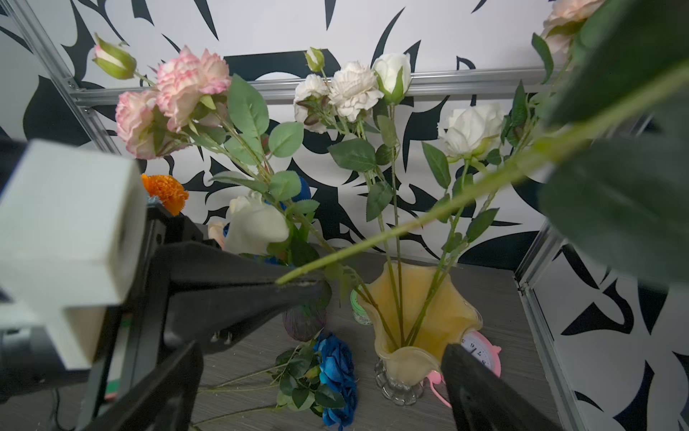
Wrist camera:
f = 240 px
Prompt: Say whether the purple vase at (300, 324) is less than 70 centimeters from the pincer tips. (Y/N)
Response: Y

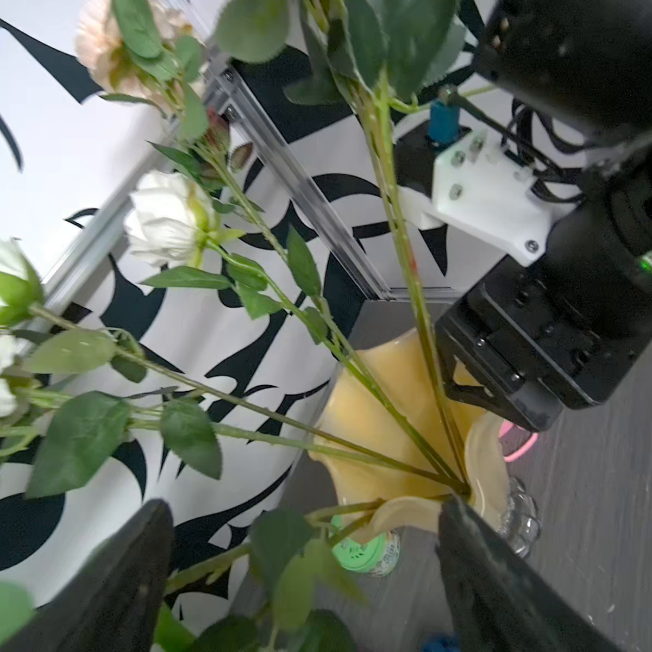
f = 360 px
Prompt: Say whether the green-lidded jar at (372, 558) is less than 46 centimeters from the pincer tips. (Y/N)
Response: Y

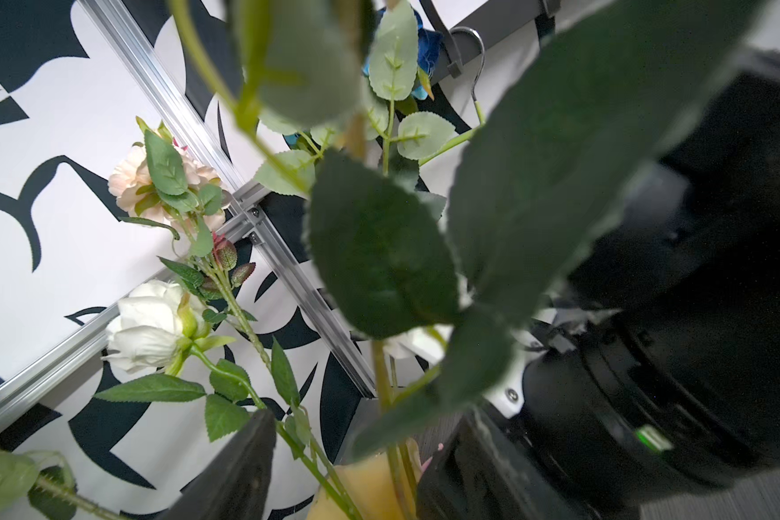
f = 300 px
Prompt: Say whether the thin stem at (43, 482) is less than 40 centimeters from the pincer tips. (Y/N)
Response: Y

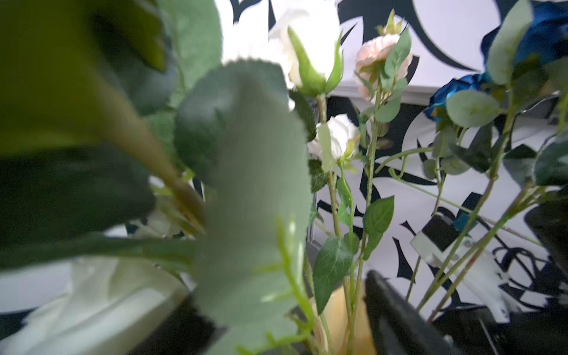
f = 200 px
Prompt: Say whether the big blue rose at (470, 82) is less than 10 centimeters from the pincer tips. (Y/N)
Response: N

